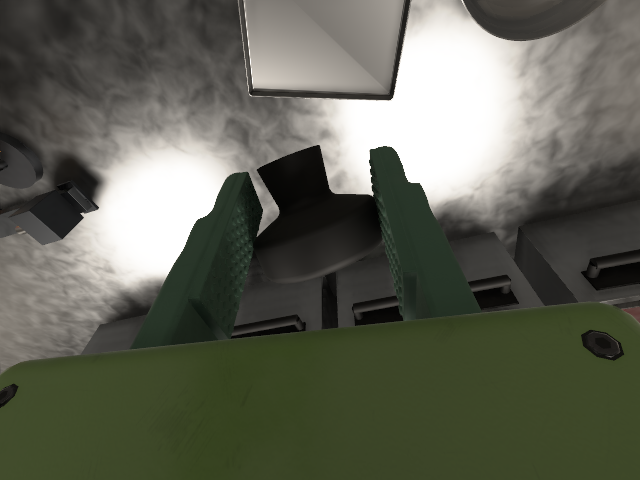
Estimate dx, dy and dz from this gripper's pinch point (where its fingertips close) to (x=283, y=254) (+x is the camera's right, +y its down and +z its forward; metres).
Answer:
(-0.010, 0.037, -0.035)

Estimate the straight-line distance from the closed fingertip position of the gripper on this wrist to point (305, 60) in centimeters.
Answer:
61.0

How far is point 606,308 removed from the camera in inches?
1.72

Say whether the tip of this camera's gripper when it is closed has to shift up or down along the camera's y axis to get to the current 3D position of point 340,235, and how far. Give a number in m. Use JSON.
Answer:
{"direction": "down", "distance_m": 0.031}

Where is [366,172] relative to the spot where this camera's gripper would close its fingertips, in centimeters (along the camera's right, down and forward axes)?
(13.0, -15.1, 67.5)

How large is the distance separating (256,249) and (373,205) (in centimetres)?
4.9

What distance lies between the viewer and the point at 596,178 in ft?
2.703

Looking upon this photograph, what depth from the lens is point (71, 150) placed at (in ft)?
2.566

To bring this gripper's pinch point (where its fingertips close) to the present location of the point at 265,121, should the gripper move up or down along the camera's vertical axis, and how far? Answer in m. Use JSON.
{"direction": "up", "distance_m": 0.255}

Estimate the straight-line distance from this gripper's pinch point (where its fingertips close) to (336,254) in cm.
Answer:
5.3

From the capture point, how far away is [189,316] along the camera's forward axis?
3.14 inches

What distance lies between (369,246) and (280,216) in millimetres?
39

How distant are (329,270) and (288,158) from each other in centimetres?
4.4

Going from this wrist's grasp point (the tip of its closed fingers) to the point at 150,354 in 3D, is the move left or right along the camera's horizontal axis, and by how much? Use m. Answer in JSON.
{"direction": "left", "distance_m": 0.027}

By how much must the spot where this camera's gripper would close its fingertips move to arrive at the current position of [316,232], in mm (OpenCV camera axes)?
(2, 30, -39)

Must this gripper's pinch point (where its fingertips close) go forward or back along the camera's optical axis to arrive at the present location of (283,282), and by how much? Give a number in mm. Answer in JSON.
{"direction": "back", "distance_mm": 28}

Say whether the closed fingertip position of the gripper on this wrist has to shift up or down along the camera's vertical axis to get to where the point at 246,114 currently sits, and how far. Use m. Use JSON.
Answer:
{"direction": "up", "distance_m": 0.268}

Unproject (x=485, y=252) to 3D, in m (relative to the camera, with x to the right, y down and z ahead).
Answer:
(0.495, 0.037, 0.899)

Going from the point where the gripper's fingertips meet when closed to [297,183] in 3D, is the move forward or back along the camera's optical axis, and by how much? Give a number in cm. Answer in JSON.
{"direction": "back", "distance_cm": 2.8}

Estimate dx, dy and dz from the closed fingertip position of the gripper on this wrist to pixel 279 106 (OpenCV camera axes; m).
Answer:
(-0.092, -0.282, 0.564)
